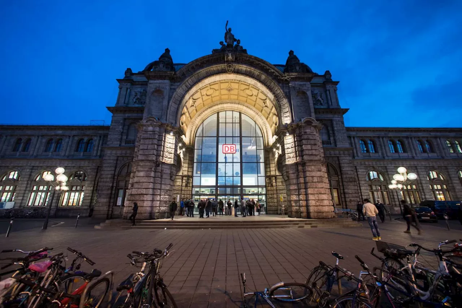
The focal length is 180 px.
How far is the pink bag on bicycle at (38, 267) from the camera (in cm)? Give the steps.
Edges: (28, 268), (52, 263)
Physical size ~ 39.0 cm
Size in the image = sqrt((52 - 28)**2 + (268 - 263)**2) = 25 px
Depth = focal length * physical size / size in the image = 180 * 39.0 / 25 = 280.8 cm
